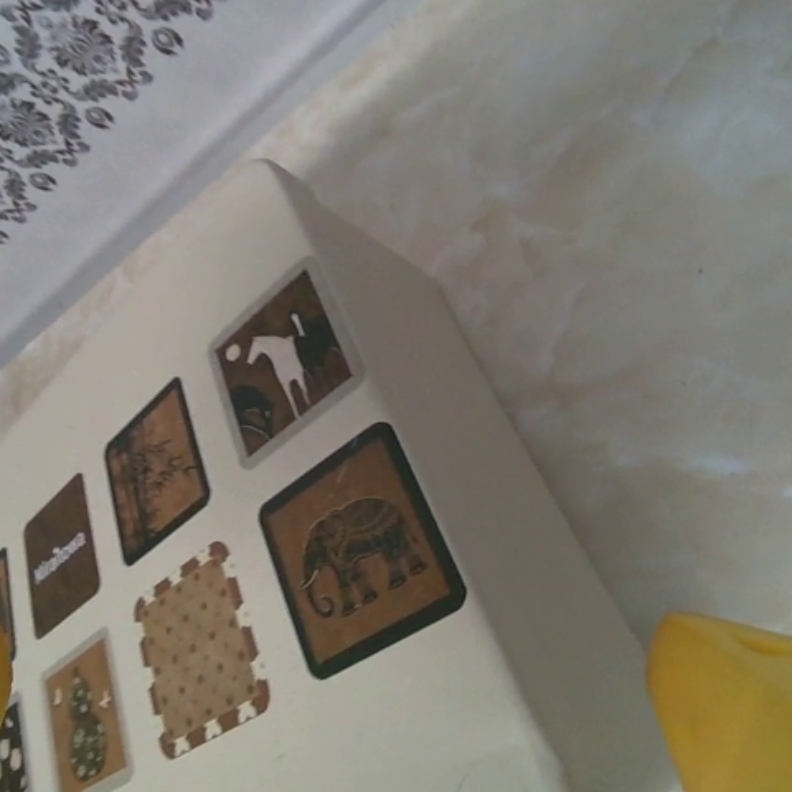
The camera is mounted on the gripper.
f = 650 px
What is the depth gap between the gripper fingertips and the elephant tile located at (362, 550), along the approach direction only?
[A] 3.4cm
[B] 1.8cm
A
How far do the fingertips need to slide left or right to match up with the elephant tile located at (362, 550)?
right by 0.7cm
